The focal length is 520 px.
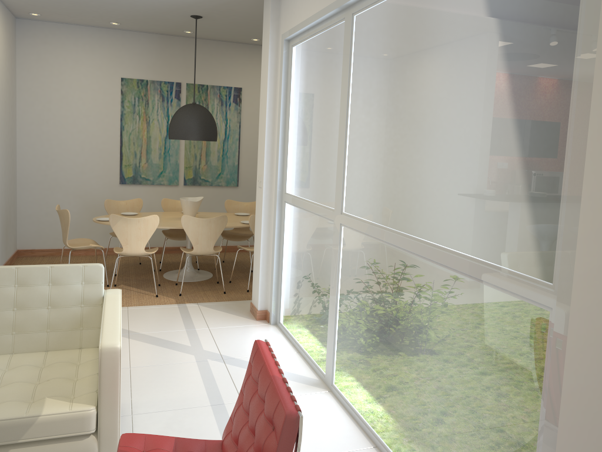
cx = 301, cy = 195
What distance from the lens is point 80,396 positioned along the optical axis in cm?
258

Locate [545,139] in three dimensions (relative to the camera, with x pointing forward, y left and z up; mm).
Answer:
(1866, -878, 201)

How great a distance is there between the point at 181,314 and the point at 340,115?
272 cm

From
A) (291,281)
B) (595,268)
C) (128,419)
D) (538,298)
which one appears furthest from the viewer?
(291,281)

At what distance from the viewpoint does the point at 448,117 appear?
7.96 feet

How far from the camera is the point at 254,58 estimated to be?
7920 mm

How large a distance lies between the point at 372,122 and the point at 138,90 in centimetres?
517

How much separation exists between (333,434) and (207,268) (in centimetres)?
418

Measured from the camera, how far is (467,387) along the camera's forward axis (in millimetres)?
2264

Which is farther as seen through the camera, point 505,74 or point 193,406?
point 193,406

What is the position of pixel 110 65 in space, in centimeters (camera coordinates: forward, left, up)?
(727, 266, 182)

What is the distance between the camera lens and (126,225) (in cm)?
550

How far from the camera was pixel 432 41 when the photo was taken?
255cm

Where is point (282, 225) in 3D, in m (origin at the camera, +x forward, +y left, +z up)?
(4.83, 0.17, -0.28)

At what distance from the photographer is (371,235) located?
3.12m

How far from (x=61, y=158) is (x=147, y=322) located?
11.3ft

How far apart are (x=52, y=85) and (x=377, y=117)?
561 cm

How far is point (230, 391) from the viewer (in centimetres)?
361

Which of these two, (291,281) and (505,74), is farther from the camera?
(291,281)

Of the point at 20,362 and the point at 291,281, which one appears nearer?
the point at 20,362

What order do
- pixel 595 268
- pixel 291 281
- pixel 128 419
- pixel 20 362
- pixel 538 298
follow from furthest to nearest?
pixel 291 281, pixel 128 419, pixel 20 362, pixel 538 298, pixel 595 268

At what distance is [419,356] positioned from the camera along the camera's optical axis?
2629mm

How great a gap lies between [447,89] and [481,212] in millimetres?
623
